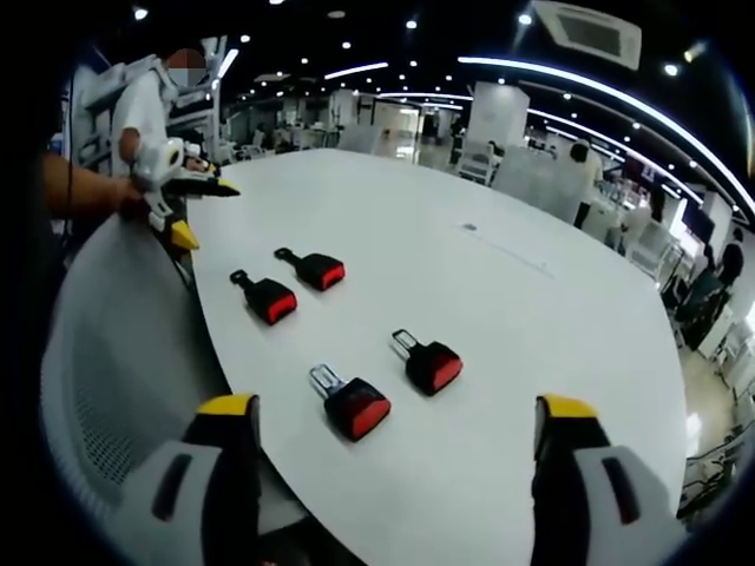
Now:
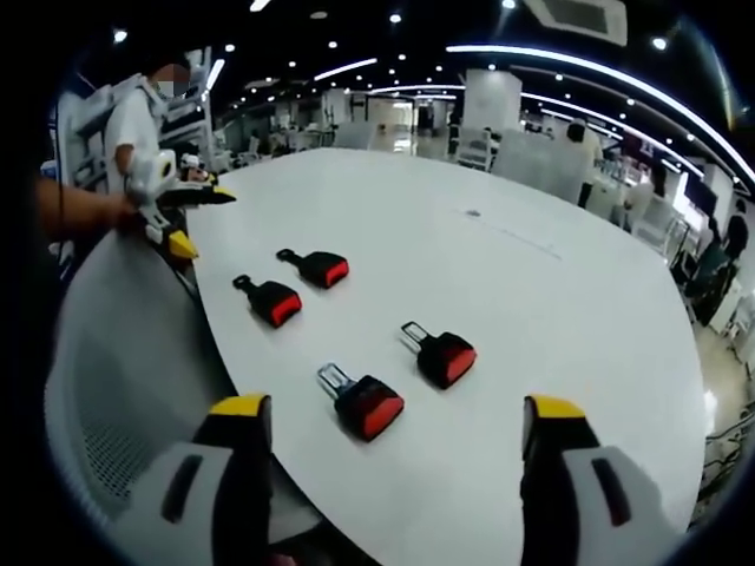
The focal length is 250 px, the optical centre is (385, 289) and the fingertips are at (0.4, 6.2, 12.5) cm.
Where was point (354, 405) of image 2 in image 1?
[343, 405]
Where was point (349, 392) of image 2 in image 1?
[339, 393]
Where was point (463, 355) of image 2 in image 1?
[449, 364]
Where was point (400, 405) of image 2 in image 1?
[387, 408]
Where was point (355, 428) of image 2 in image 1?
[343, 428]
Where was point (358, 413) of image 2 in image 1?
[347, 414]
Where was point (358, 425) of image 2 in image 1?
[346, 425]
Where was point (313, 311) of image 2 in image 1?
[308, 312]
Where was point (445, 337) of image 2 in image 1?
[433, 346]
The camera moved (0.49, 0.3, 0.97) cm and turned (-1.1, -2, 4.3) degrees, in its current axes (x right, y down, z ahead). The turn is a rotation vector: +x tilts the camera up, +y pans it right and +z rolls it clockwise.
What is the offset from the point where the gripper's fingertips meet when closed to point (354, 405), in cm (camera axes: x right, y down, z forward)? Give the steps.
Same point in image 1: (343, 405)
Lens distortion: small
Corrected for the turn = (343, 405) rotated by (1.1, 2, -4.3) degrees = (361, 401)
Disparity in x = 361 - 354 = 7 px, too small to triangulate
Depth: about 19.4 cm
Right of the camera: about -2.7 cm
Down from the camera: about 9.8 cm
Offset = (right, down, depth) - fingertips = (-2.7, 9.8, 19.4) - (0.4, 6.2, 12.5) = (-3.1, 3.6, 6.9) cm
If I closed now, would that point be between the fingertips? no
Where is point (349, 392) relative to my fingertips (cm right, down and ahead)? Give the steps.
Same point in image 1: (339, 393)
Lens distortion: small
Corrected for the turn = (339, 393) rotated by (1.1, 2, -4.3) degrees = (356, 390)
Disparity in x = 356 - 349 = 7 px, too small to triangulate
Depth: about 20.7 cm
Right of the camera: about -3.2 cm
Down from the camera: about 9.1 cm
Offset = (right, down, depth) - fingertips = (-3.2, 9.1, 20.7) - (0.4, 6.2, 12.5) = (-3.6, 2.9, 8.2) cm
If I closed now, would that point be between the fingertips? no
